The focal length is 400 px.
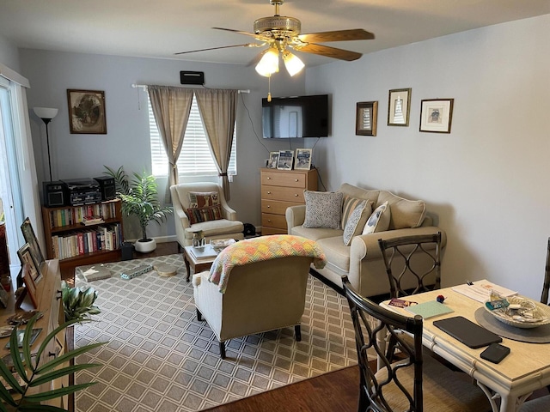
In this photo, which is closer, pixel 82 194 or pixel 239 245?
pixel 239 245

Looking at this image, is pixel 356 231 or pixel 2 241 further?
pixel 356 231

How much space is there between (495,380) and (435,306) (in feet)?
1.82

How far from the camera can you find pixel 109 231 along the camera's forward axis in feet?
16.8

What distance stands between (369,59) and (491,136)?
1.98m

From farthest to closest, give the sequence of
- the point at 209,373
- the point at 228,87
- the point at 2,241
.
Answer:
the point at 228,87, the point at 209,373, the point at 2,241

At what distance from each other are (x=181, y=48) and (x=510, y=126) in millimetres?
3449

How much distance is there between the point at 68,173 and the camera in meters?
5.18

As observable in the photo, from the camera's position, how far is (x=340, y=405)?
98.0 inches

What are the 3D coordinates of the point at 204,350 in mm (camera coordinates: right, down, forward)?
(-538, 1113, 3086)

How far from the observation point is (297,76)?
20.6ft

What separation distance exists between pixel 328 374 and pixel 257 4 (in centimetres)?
267

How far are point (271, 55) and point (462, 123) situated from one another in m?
2.19

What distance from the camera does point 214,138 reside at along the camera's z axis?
231 inches

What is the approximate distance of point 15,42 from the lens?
14.3ft

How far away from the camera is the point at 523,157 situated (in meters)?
3.29

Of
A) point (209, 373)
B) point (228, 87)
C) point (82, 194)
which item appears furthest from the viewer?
point (228, 87)

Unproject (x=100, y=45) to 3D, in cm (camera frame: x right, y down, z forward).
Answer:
(-196, -180, 452)

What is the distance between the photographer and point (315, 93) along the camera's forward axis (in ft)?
20.1

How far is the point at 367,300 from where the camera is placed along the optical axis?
1.60m

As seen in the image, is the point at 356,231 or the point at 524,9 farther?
the point at 356,231

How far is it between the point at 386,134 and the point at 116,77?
3.52 metres

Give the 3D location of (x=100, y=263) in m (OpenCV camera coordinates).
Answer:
(-2.18, 0.72, 5.00)
